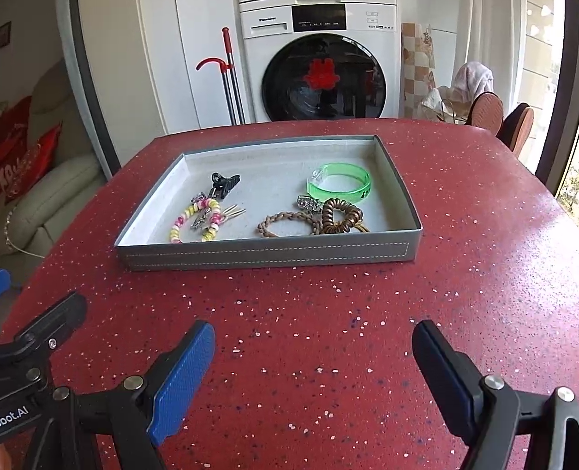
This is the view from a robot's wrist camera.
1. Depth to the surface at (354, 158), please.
~383 mm
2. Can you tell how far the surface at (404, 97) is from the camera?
~1048 mm
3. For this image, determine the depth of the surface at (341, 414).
~148 mm
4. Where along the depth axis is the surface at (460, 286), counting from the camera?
~206 mm
